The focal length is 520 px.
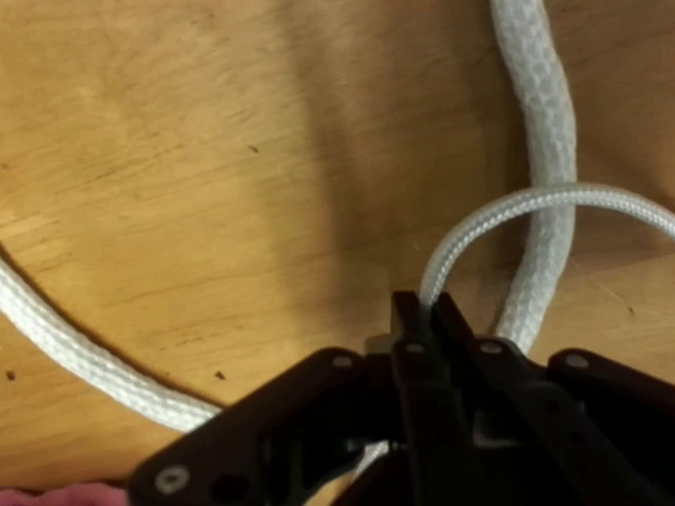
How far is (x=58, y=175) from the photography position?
182 millimetres

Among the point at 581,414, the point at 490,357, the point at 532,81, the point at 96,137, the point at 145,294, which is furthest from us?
the point at 145,294

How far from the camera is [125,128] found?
17.4 centimetres

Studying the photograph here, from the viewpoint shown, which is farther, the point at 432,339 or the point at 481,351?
the point at 432,339

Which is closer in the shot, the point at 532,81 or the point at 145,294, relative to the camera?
the point at 532,81

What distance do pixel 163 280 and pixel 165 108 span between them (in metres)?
0.064

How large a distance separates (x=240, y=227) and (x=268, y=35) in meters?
0.065

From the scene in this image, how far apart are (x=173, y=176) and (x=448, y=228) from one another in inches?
3.82

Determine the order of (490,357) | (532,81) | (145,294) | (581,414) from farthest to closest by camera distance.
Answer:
1. (145,294)
2. (532,81)
3. (490,357)
4. (581,414)

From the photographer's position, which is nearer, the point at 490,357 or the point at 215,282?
the point at 490,357

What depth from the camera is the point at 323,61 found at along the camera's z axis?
16.0cm

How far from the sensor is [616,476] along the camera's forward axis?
7.7 centimetres

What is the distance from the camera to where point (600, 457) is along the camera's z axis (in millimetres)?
82

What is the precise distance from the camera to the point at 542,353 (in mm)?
194

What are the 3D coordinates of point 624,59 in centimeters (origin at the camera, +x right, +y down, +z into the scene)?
(8.4, -5.7, 15.3)

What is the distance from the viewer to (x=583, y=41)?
152 mm

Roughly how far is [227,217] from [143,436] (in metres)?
0.113

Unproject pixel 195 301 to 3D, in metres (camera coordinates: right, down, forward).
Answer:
(-0.055, 0.019, 0.198)

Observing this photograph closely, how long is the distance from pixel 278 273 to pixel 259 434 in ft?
0.324

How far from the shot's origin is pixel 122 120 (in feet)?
0.566

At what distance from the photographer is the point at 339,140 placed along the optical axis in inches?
6.66

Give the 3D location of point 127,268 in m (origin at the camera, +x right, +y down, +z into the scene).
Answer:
(-0.080, 0.006, 0.194)

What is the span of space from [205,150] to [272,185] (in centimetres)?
2.5
